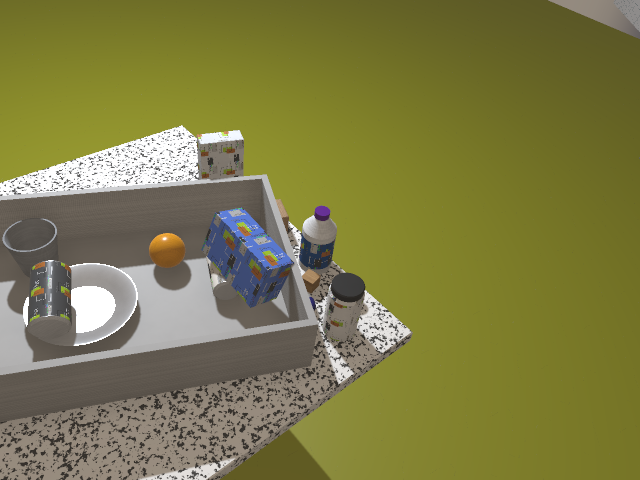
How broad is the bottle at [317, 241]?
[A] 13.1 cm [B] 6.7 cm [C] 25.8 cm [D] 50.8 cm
B
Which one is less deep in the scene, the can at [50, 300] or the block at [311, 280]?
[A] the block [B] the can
B
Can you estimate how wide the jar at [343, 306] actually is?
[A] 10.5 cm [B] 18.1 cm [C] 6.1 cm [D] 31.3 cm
C
